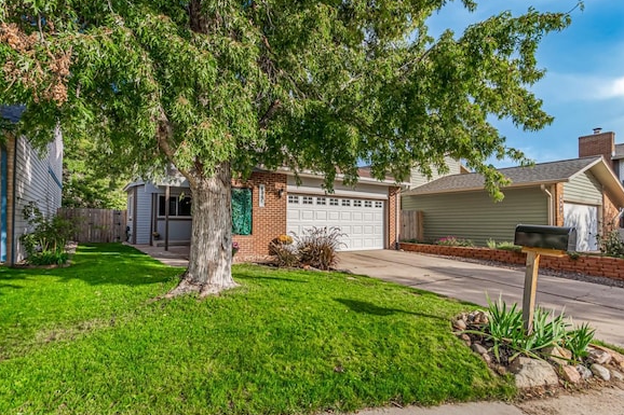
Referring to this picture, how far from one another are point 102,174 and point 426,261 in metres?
18.3

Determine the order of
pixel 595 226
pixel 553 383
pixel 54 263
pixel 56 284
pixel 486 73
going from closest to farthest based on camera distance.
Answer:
pixel 553 383 < pixel 486 73 < pixel 56 284 < pixel 54 263 < pixel 595 226

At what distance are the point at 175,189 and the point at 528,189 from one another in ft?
47.8

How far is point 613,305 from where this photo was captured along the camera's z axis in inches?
233

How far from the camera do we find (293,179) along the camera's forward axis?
11196mm

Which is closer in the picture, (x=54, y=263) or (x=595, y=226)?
(x=54, y=263)

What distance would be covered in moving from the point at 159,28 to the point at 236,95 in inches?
42.0

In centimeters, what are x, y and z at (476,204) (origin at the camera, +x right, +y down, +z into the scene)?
(725, -14, 1440)

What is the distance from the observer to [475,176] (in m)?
15.2

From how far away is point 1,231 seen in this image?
24.8 ft

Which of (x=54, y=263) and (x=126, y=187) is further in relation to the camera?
(x=126, y=187)

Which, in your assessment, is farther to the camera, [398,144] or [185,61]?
[398,144]

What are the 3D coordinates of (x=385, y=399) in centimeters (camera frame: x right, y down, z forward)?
(64, 165, 280)

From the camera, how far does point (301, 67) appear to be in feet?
17.3

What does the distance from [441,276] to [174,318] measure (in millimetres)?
6480

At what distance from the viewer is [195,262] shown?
551 cm

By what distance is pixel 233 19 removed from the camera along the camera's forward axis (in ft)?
14.2

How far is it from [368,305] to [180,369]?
2.81 m

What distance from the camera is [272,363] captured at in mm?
3249

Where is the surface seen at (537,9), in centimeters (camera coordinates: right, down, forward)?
(326, -287, 478)

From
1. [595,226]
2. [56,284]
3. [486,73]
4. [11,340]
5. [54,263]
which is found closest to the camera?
[11,340]

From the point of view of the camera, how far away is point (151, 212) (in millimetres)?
15220

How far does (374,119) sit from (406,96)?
0.60 metres
